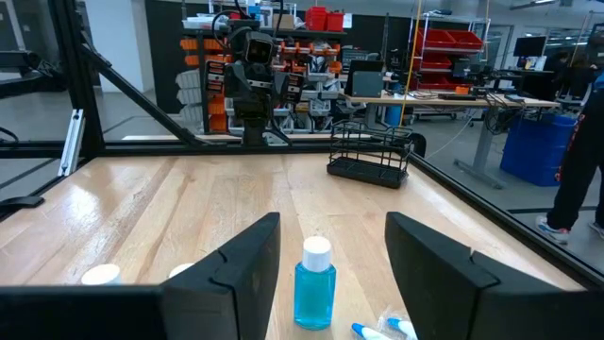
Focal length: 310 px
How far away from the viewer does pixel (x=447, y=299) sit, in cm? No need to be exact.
7 centimeters.
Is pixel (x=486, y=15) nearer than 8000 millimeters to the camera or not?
Yep.
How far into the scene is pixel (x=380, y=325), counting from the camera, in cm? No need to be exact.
29 centimeters.
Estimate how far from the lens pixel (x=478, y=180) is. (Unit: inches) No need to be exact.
115 inches.
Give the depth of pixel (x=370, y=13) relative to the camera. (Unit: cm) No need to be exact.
466 centimeters.
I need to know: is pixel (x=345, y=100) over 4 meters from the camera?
Nope.
